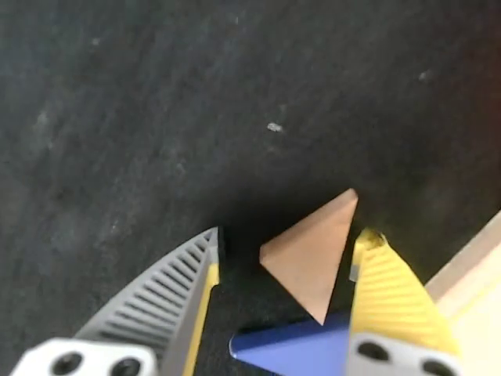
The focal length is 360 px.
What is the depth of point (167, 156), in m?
0.104
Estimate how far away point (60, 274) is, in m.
0.119
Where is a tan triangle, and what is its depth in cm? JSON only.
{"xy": [313, 251], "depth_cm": 11.1}
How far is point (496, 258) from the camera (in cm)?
11.2
